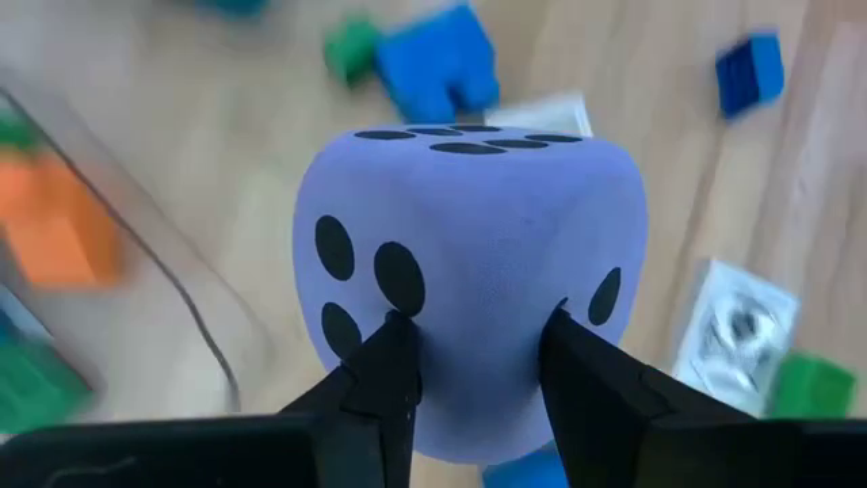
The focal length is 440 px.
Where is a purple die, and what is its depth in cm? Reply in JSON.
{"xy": [466, 271], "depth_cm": 8.4}
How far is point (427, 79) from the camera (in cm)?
24.8
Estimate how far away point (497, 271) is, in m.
0.084
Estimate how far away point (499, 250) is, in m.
0.084
